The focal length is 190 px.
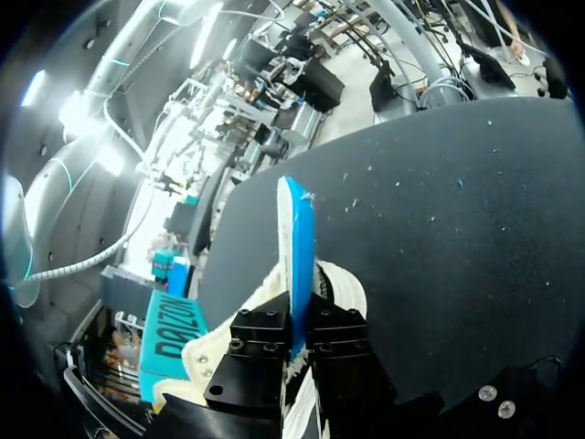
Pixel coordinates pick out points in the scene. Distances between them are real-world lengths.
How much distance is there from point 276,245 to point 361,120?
1484 mm

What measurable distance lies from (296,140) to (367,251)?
73.87 inches

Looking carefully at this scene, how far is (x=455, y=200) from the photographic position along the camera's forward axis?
95 millimetres

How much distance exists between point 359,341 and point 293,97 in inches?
88.15

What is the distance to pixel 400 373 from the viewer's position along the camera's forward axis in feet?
0.27

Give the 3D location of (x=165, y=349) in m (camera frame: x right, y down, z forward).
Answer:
(-0.235, 0.221, 0.228)

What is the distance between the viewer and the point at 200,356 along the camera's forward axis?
0.366 feet

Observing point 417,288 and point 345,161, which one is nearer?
point 417,288

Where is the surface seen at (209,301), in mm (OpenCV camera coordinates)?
(-187, 161, 356)

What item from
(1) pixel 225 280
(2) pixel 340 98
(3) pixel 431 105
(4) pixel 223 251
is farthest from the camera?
(2) pixel 340 98

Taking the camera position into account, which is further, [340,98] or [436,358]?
[340,98]

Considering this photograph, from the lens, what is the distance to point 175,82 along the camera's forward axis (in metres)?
2.53

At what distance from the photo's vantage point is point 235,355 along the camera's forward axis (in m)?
0.06

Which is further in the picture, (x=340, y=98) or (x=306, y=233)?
(x=340, y=98)

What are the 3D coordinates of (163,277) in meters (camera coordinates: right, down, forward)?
(-1.289, 0.499, 1.467)

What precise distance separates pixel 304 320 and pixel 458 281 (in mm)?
91

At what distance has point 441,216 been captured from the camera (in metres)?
0.10

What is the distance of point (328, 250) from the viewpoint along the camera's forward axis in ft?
0.55

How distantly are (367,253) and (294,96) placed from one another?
2173mm

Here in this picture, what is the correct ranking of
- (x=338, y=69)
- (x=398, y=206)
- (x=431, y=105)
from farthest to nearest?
1. (x=338, y=69)
2. (x=431, y=105)
3. (x=398, y=206)

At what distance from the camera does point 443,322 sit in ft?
0.25

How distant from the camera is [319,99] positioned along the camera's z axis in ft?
5.70

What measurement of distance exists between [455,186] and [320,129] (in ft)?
6.21
